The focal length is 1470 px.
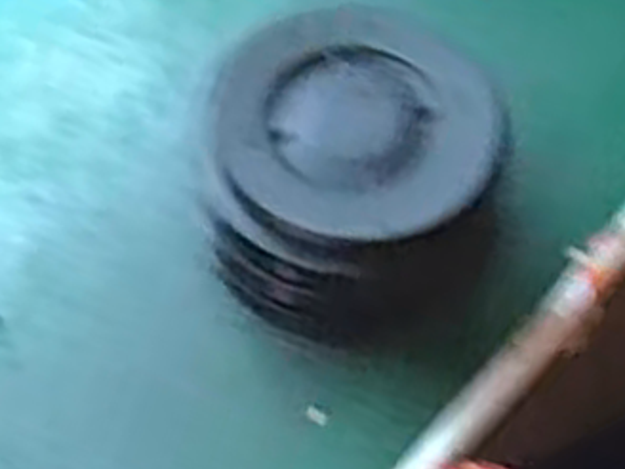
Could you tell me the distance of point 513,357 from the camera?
58.4 cm

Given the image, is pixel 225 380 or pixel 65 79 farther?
pixel 65 79

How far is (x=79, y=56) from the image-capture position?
2.179ft

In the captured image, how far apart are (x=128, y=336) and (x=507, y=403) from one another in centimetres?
15.3

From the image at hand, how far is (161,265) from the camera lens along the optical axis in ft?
2.004

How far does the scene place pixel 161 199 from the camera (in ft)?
2.061

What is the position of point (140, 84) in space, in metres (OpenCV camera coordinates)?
(-0.078, -0.067, 0.658)

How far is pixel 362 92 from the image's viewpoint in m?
0.576

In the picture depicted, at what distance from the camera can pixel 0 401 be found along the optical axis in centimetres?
58.1

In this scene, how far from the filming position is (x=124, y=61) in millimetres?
663

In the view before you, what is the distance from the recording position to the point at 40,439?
0.573 metres

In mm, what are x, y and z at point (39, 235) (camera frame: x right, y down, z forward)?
(-115, 0, 618)

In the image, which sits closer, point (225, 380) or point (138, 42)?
point (225, 380)

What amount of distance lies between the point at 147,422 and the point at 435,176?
0.147 metres

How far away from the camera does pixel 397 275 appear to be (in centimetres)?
60.8

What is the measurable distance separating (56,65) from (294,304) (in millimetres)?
163

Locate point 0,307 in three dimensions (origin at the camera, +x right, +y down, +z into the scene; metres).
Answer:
(-0.127, 0.030, 0.600)

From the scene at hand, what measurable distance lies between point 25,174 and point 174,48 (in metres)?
0.092

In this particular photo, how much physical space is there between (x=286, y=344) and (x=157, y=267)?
0.210 feet

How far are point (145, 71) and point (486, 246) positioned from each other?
176 millimetres

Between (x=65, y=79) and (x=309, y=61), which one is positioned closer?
(x=309, y=61)
